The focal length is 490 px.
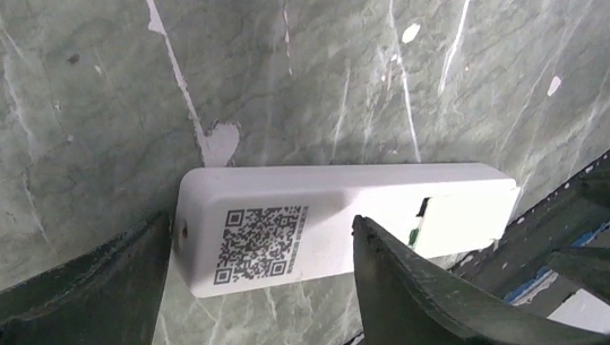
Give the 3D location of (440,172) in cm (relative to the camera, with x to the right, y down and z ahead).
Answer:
(5.3, 0.0, 19.6)

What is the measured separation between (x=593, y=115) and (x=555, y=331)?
252 millimetres

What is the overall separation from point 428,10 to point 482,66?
4.4 cm

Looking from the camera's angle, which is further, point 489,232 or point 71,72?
point 489,232

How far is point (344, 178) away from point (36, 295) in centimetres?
10.2

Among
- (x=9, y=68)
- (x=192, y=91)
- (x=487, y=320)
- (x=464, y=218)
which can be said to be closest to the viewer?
(x=487, y=320)

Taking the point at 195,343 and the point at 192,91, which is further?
the point at 195,343

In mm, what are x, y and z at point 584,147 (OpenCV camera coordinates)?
(160, -14, 286)

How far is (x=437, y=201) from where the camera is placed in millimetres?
188

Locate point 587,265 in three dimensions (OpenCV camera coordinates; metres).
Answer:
(0.111, 0.037, 0.198)

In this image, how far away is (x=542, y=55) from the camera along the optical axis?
0.226 meters

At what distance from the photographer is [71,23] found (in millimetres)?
113

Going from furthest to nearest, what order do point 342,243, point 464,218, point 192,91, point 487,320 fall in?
point 464,218 → point 342,243 → point 192,91 → point 487,320

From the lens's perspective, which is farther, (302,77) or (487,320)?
(302,77)

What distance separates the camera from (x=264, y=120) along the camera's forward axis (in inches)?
6.15

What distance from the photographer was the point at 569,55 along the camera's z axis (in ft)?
0.782

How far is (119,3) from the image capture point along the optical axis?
11.8 cm

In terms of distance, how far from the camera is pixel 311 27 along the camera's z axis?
0.497ft

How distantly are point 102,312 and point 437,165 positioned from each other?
14.8 cm

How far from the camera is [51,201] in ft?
0.422

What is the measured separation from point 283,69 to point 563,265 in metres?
0.145

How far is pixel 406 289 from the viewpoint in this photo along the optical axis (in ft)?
0.293

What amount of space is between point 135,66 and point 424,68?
0.109 m
